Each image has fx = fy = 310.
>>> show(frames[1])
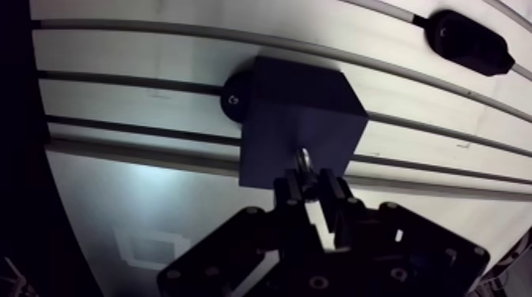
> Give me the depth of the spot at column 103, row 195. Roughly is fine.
31 cm.
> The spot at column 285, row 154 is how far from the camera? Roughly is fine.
20 cm.
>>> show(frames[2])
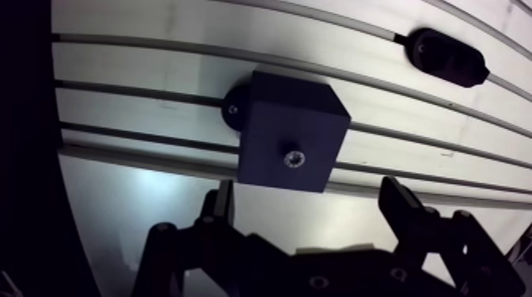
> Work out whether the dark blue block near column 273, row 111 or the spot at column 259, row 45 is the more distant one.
The spot at column 259, row 45.
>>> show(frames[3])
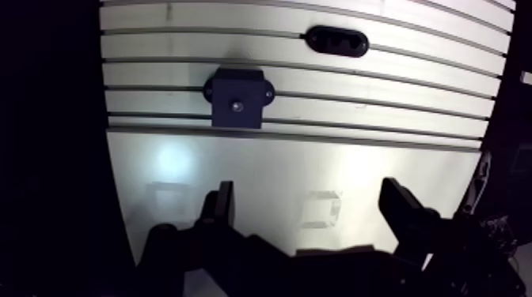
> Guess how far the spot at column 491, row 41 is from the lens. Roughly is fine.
45 cm.
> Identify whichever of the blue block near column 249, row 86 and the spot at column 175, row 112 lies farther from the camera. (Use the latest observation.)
The spot at column 175, row 112.
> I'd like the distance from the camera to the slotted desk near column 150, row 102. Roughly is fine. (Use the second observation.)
28 cm.
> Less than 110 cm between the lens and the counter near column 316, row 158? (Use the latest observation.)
Yes.
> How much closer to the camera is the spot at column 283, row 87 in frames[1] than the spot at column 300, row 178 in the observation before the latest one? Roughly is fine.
5 cm.
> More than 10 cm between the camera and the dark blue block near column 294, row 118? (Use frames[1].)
Yes.
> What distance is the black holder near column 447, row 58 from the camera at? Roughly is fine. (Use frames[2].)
22 cm.
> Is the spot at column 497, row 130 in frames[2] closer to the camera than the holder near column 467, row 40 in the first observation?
No.
